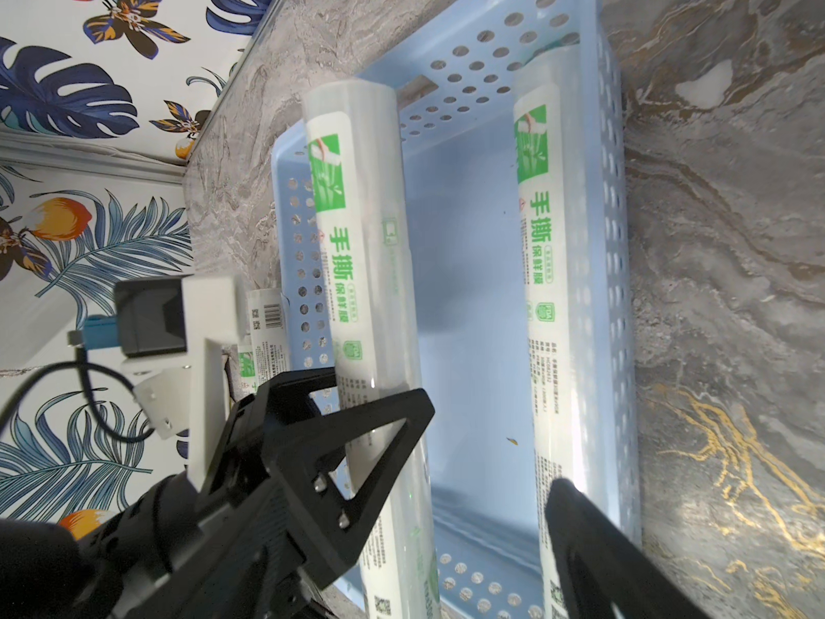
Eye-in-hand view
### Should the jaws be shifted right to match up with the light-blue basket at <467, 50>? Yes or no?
Yes.

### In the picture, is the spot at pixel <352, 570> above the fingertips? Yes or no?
No.

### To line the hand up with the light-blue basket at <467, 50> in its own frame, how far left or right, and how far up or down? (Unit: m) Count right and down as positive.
[0.023, -0.117]

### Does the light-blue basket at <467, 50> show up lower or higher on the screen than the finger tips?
Higher.

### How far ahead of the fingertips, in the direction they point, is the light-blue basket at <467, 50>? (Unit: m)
0.154

